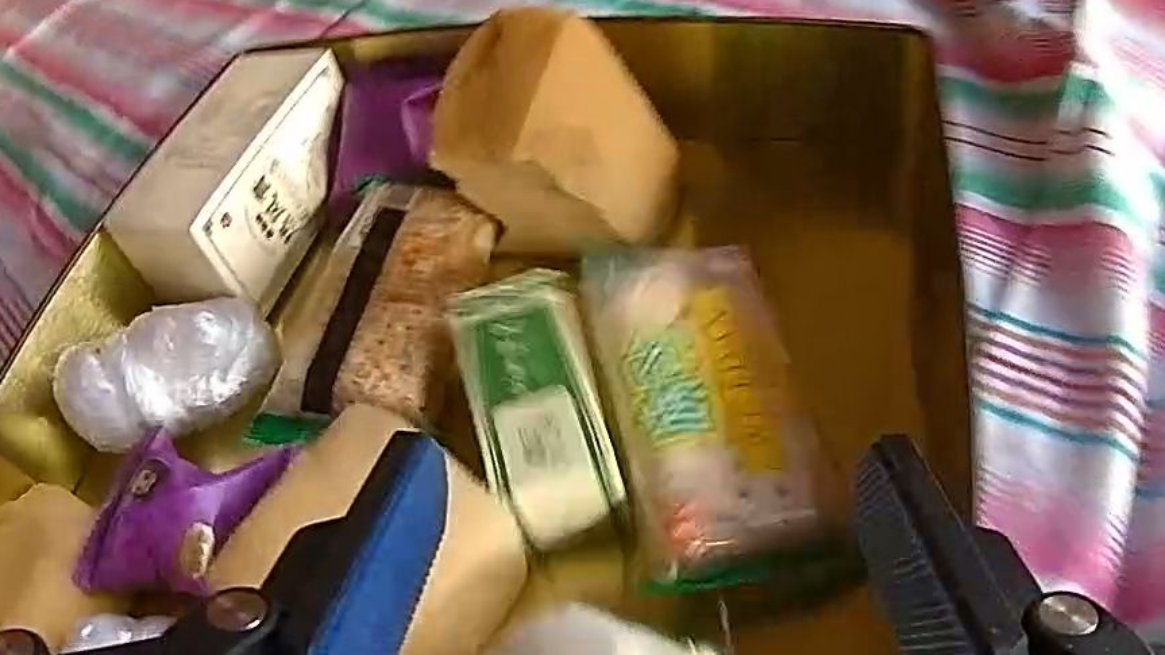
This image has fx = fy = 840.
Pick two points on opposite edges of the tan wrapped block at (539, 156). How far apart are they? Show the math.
Real size ≈ 6.1 cm
Edge pixels: (478, 209), (634, 76)
Size in pixels = sqrt((634 - 478)^2 + (209 - 76)^2) = 205 px
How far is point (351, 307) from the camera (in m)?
0.236
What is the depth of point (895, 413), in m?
0.214
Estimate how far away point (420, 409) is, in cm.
21.4
